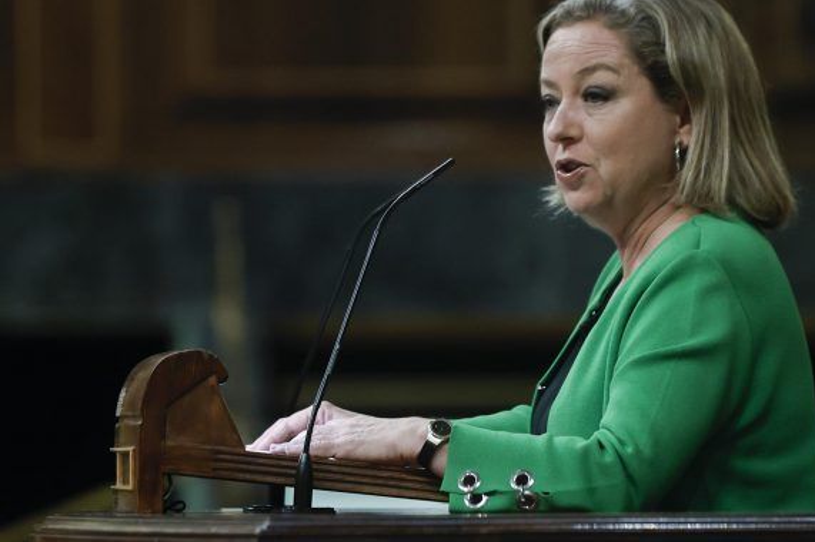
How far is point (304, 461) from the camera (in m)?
6.174
